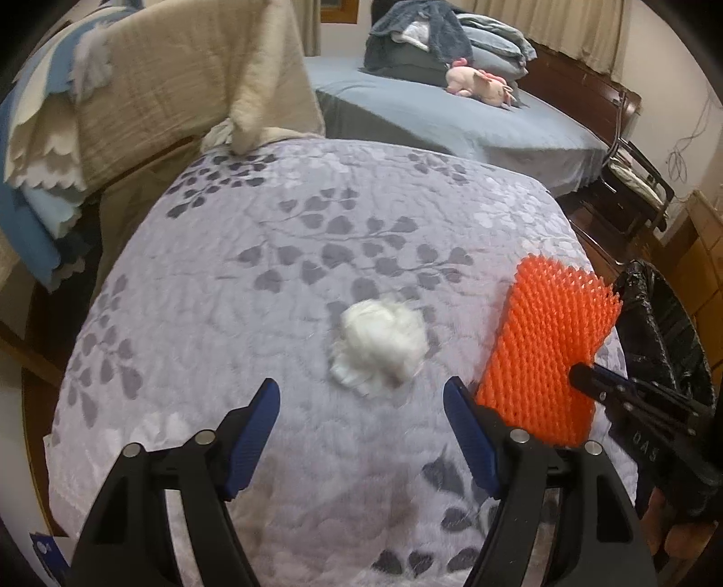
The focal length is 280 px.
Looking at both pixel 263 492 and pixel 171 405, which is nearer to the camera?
pixel 263 492

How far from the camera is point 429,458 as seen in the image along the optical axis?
153 mm

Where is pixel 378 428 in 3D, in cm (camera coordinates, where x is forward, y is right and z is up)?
(16.3, 1.1, -7.6)

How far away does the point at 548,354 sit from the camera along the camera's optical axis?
0.16 metres

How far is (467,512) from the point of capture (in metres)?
0.13

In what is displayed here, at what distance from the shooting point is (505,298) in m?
0.23

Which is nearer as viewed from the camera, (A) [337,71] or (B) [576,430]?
(B) [576,430]

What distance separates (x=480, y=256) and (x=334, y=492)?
237mm

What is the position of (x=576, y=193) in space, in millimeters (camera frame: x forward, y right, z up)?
(1395, 1534, 820)

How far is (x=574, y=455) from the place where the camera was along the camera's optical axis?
0.201 ft

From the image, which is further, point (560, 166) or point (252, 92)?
point (560, 166)

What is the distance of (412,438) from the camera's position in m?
0.16

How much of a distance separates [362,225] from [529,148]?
0.81 m

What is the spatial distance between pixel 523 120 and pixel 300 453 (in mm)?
1281

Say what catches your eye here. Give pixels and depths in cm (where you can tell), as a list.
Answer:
- pink plush toy [483, 81]
- dark chair [636, 180]
- crumpled white tissue wad [379, 347]: 15.3 cm
- blue-sheeted bed [452, 117]: 58.6 cm

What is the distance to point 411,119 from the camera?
23.22 inches

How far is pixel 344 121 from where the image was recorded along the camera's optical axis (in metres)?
0.77

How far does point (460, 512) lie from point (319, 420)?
0.366 feet
